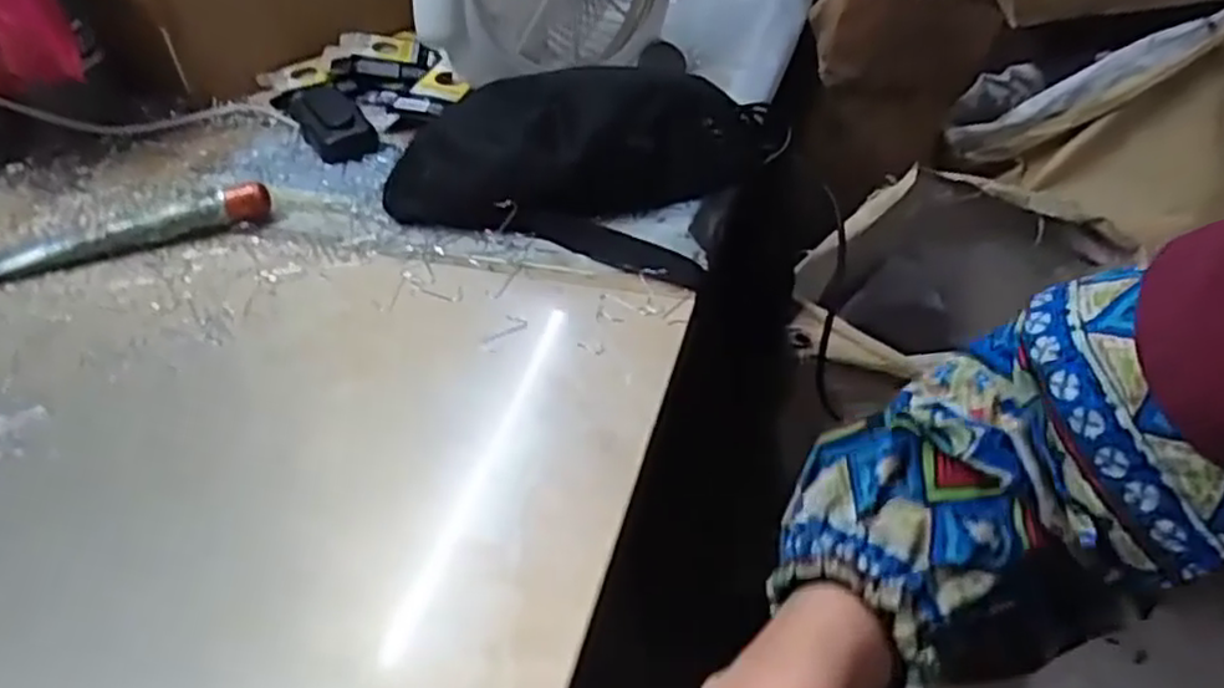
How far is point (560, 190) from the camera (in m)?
0.538
